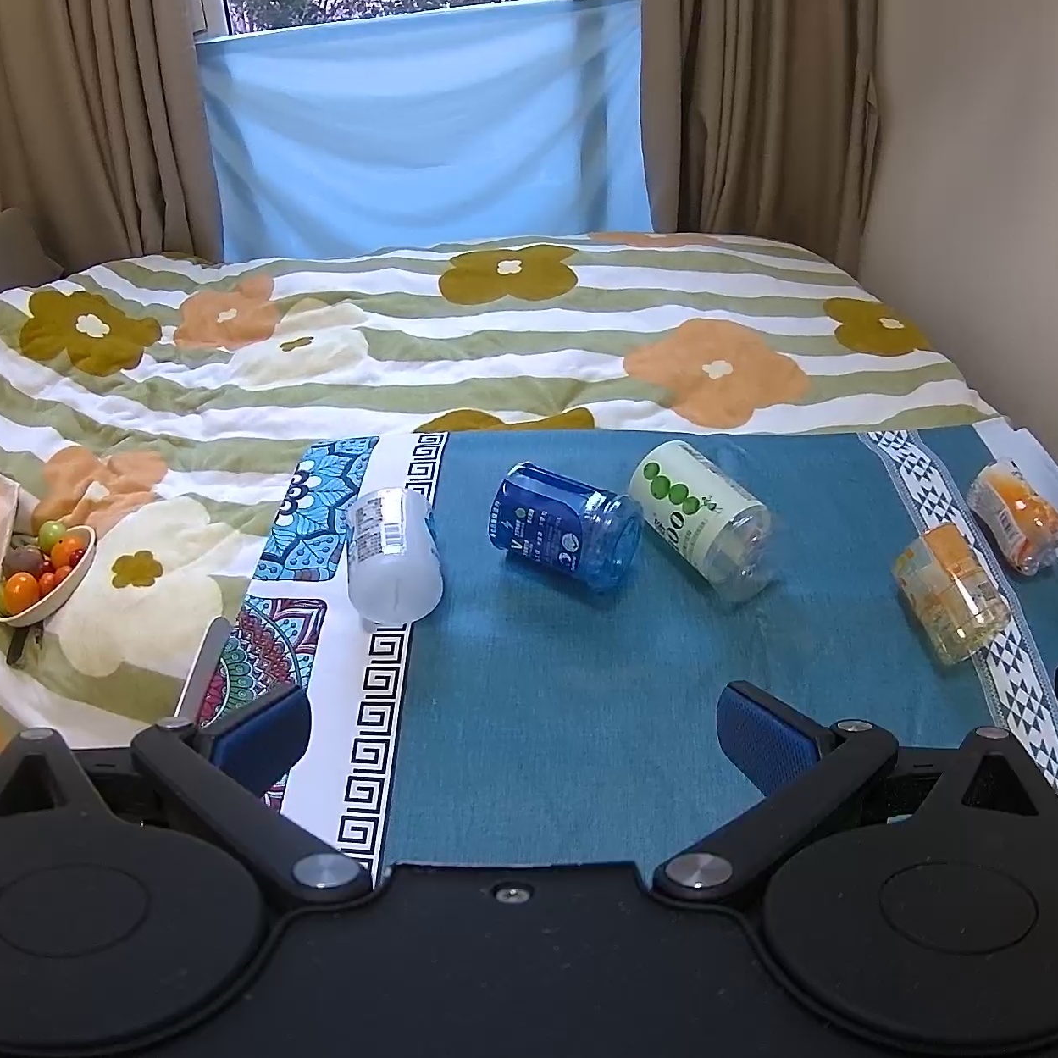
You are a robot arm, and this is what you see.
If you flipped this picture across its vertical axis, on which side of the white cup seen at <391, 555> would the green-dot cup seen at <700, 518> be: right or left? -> left
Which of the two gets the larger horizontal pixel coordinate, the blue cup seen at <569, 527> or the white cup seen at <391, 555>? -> the blue cup
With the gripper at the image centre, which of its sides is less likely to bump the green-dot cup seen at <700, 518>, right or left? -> left
